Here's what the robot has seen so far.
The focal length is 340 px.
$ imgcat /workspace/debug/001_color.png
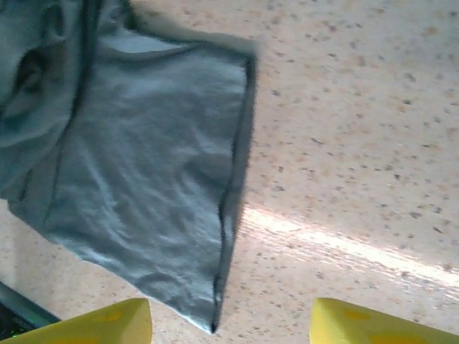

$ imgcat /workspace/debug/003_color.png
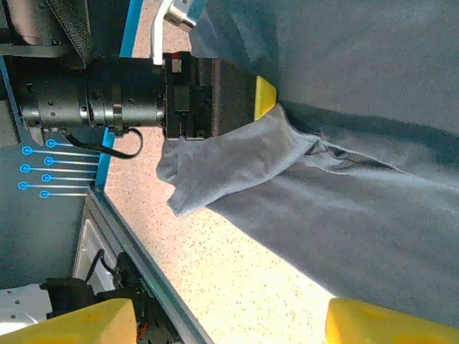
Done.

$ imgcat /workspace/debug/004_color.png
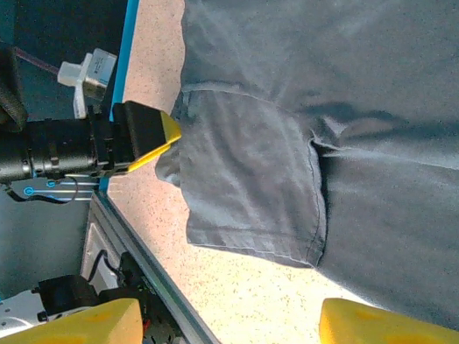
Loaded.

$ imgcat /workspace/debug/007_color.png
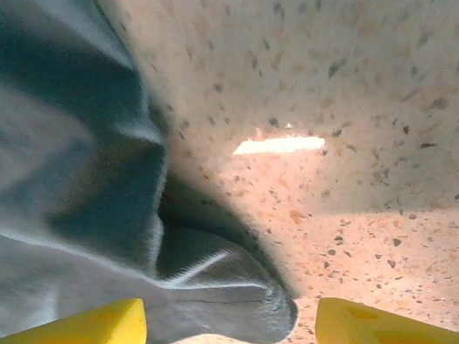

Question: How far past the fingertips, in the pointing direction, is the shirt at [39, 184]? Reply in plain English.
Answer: Still 31 mm.

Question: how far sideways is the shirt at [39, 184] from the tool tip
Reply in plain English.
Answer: Something like 61 mm to the left.

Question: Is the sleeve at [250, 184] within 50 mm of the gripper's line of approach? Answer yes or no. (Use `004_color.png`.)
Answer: no

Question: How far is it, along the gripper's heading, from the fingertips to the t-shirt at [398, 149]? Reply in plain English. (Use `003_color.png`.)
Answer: Looks like 156 mm.

